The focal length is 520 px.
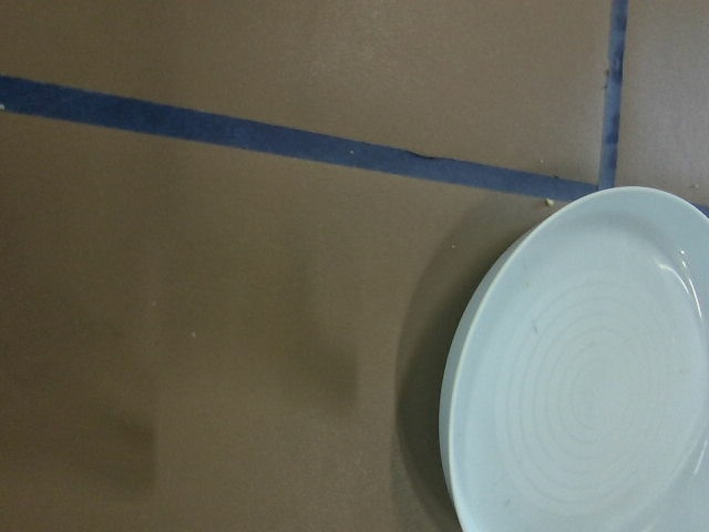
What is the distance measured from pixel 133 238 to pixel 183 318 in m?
0.029

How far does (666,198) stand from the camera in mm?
225

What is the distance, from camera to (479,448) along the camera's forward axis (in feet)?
0.689

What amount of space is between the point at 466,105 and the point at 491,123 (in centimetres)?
1.3

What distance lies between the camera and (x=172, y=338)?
163mm

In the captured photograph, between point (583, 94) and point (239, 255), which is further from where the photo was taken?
point (583, 94)

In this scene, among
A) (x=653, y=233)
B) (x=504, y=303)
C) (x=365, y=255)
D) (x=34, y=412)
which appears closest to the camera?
(x=34, y=412)

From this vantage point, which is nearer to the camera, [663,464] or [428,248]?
[428,248]

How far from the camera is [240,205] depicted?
170 mm

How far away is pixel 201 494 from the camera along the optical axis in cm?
16.9

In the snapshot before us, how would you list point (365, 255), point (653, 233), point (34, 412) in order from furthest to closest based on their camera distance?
point (653, 233), point (365, 255), point (34, 412)

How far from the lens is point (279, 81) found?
172mm

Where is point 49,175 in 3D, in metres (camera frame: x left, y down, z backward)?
(0.088, -0.027, -0.147)

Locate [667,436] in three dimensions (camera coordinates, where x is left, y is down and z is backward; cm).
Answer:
(-15.7, 8.4, -25.7)

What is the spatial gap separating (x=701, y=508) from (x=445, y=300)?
182mm

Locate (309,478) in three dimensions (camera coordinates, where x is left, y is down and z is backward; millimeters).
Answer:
(16, 75, -184)

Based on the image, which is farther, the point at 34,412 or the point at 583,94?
the point at 583,94

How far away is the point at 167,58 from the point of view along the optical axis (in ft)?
0.519

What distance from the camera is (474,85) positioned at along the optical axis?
0.204m

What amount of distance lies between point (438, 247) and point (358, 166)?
0.147 feet

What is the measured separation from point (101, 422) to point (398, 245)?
115mm

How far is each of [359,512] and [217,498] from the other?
0.178 feet

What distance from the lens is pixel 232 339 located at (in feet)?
0.560
